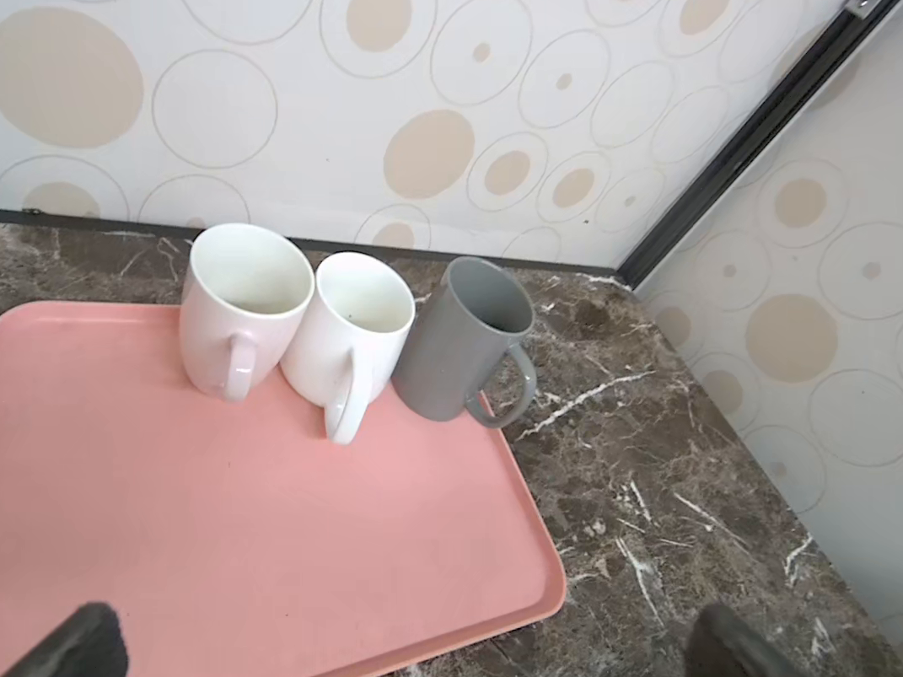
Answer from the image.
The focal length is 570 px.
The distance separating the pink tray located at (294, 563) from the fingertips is 0.29 m.
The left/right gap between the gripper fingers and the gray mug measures 0.06 m right.
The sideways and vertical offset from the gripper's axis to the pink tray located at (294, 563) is 0.07 m left and 0.21 m down.
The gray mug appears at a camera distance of 0.42 m.
